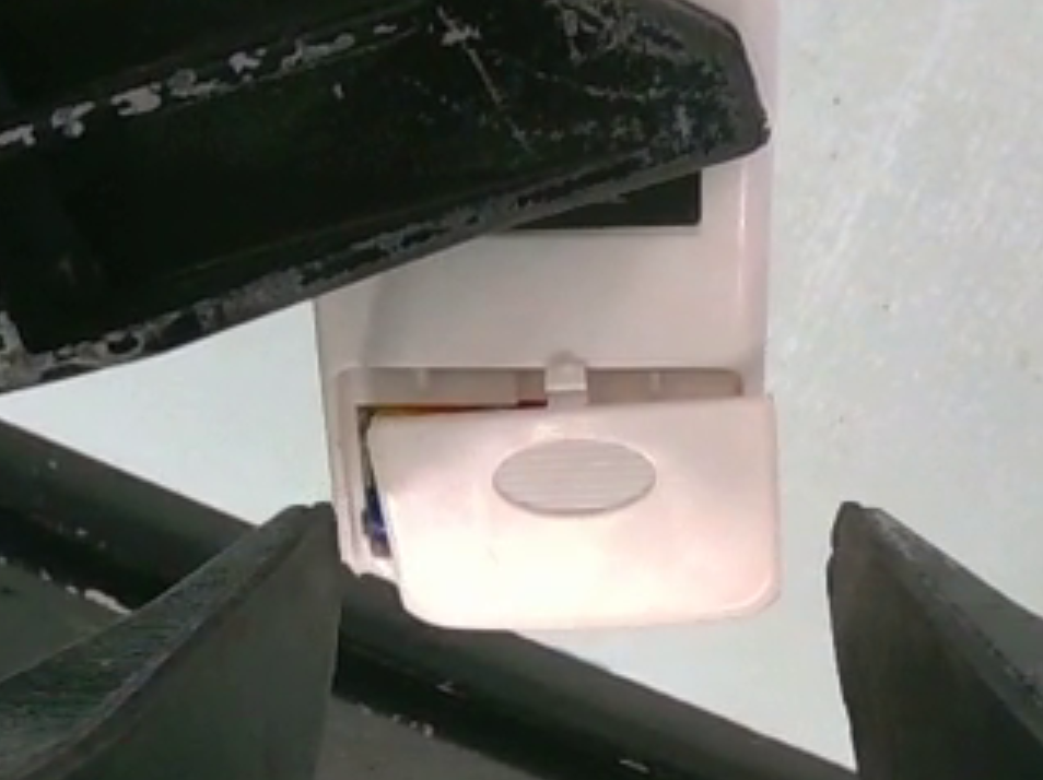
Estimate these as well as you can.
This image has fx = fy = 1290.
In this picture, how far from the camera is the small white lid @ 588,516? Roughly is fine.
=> 16 centimeters
